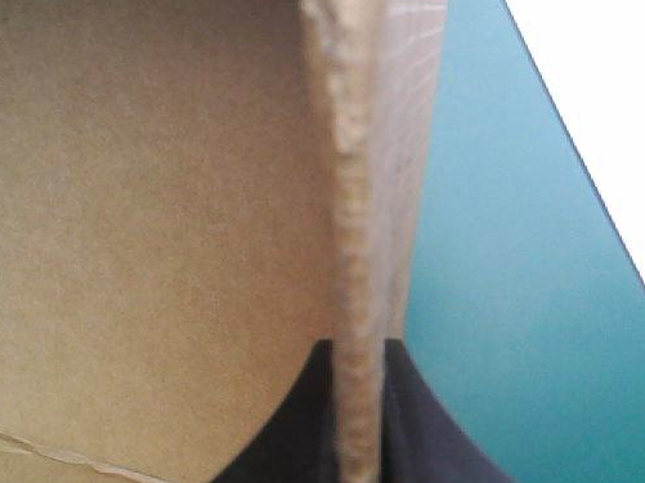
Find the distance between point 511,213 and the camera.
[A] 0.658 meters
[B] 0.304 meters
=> [B]
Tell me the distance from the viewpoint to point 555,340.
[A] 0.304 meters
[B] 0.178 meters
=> [A]
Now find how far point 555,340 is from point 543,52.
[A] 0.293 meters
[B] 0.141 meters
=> [B]
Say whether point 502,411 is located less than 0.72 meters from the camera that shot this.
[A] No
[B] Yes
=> [B]
